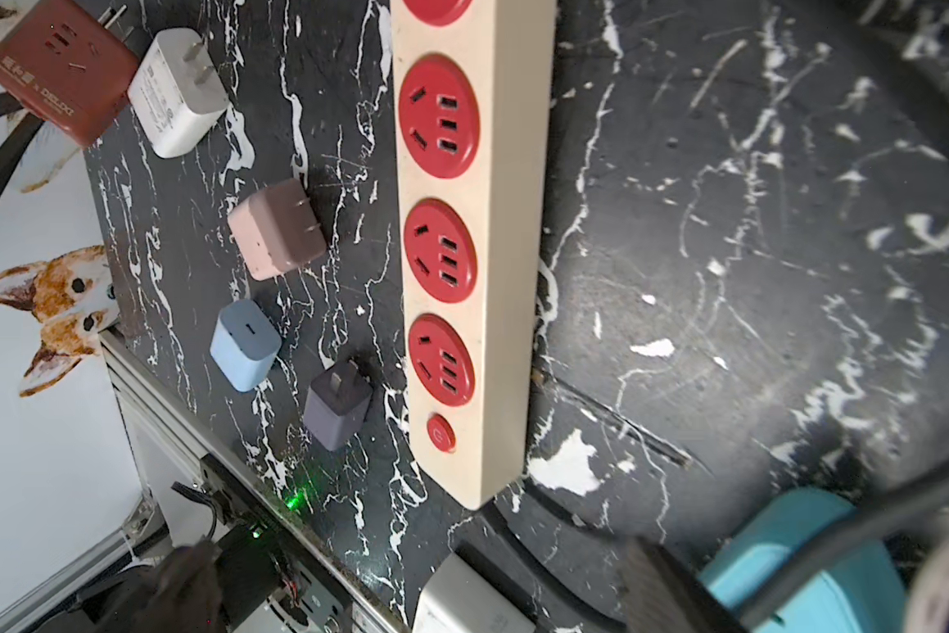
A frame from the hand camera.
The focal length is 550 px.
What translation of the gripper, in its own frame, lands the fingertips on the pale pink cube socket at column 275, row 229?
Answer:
left: 7.6 cm, down: 2.4 cm, forward: 19.1 cm
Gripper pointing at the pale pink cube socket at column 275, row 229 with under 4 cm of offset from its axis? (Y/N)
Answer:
N
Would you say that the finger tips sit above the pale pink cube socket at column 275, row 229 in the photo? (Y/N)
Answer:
N
